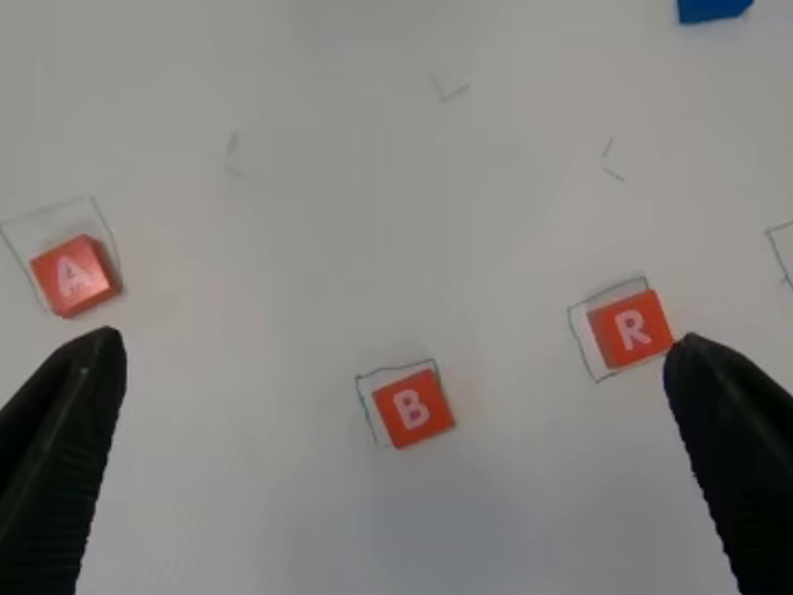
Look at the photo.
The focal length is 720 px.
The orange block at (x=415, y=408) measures 1.2in across.
